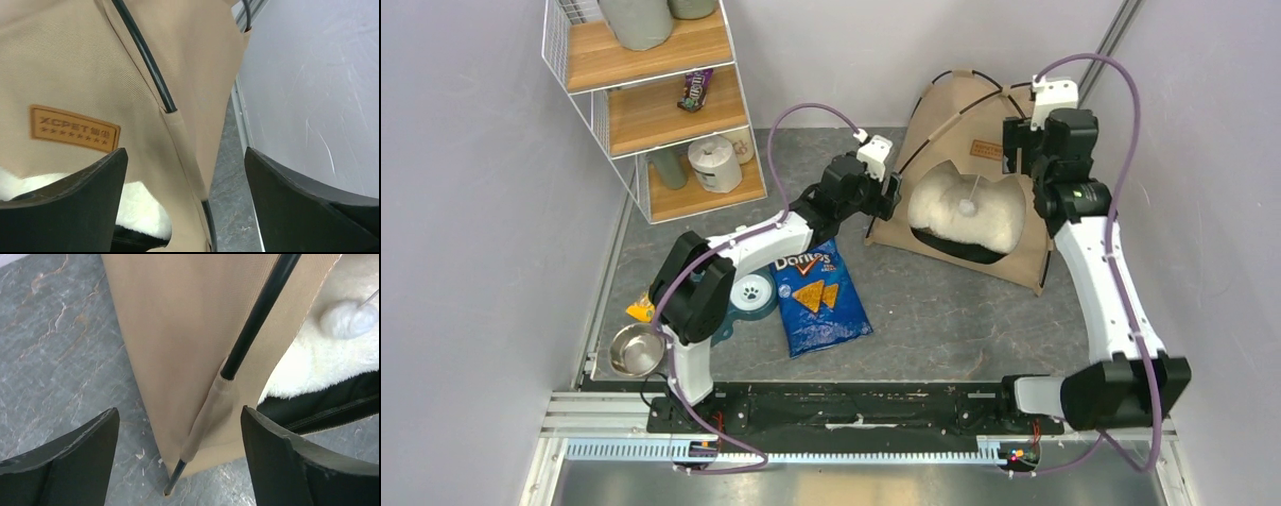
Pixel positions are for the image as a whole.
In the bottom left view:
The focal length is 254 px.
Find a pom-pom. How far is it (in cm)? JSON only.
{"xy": [348, 319], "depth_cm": 22.1}
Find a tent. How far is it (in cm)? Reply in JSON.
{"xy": [183, 329], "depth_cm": 17.3}
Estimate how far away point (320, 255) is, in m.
0.104
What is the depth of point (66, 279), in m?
0.357
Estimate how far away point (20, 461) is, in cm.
7.5
